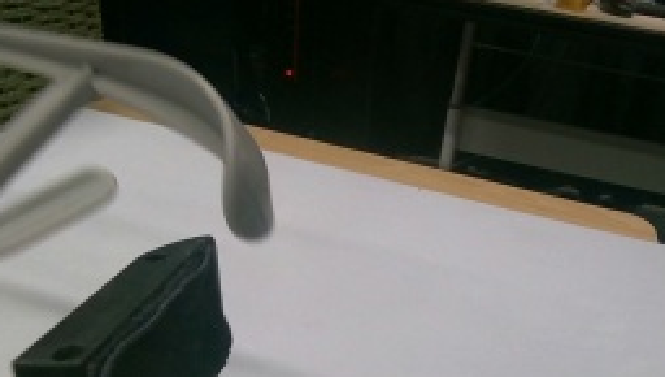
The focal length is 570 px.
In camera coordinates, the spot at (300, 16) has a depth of 1970 mm.
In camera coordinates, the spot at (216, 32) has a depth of 1612 mm.
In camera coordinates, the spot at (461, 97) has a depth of 1673 mm.
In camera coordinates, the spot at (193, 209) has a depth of 406 mm.
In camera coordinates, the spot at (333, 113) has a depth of 1998 mm.
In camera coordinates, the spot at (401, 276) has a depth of 345 mm.
